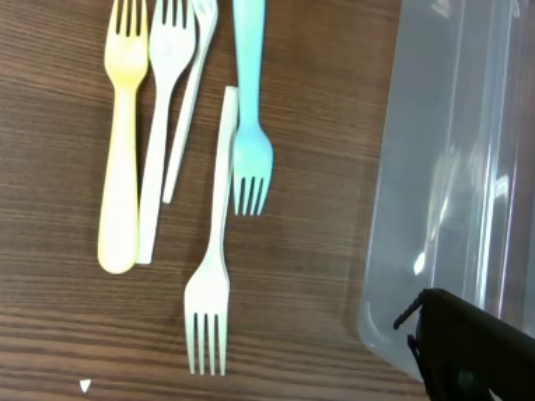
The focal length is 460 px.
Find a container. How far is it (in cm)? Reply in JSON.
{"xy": [513, 209], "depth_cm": 33.3}
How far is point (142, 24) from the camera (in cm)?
27.4
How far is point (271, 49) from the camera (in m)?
0.298
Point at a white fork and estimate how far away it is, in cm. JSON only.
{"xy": [207, 289], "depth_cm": 26.3}
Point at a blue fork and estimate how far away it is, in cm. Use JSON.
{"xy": [254, 156], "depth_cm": 27.4}
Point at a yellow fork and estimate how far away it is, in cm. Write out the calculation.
Location: (126, 37)
Endpoints: (118, 272), (128, 3)
Size in the image = √((128 - 118)² + (272 - 3)²) = 269 px
Actual size ≈ 15.9 cm
Distance from the camera = focal length · actual size / size in the image = 460 · 15.9 / 269 = 27.2 cm
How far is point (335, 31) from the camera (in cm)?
31.3
